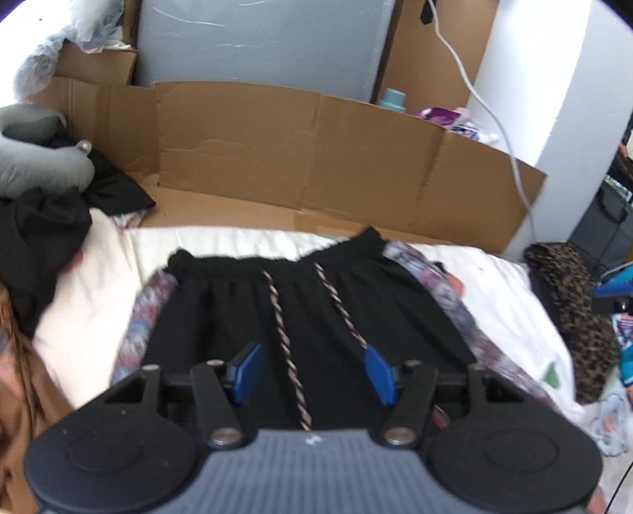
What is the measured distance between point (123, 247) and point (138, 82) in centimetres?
32.4

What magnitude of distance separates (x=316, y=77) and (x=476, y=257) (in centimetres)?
41.7

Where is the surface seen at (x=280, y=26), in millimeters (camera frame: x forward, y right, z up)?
(363, -56, 368)

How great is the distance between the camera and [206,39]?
0.368 meters

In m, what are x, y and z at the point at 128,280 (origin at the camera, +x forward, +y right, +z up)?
(0.311, -0.231, -0.026)

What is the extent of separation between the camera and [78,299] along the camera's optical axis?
264 millimetres

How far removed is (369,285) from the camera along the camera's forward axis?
36.6cm

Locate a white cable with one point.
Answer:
[496,118]

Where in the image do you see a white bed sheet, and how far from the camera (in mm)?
(96,317), 264 mm

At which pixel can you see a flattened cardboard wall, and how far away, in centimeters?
[316, 157], 48.1 centimeters

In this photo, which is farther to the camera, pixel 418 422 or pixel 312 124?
pixel 312 124

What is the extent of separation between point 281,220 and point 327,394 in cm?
32.2

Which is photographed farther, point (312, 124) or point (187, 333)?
point (312, 124)

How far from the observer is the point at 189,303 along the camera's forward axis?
0.279m

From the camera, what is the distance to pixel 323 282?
1.137 ft

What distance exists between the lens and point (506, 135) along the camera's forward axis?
514 mm

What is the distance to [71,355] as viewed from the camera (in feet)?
0.726

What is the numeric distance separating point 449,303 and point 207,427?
1.155ft

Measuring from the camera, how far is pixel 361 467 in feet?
0.151

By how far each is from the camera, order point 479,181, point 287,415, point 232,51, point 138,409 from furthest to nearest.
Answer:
point 479,181 → point 232,51 → point 287,415 → point 138,409
